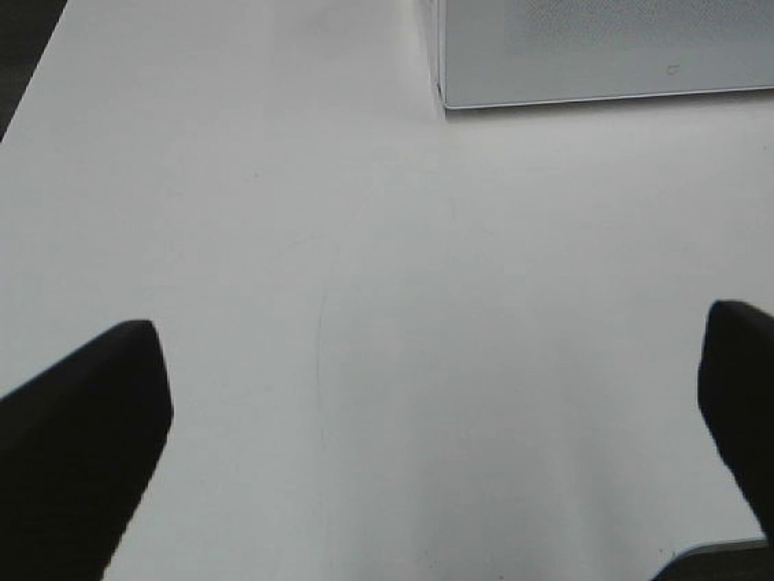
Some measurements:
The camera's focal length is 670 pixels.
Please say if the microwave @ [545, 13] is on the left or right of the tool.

right

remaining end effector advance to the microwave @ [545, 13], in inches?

14.7in

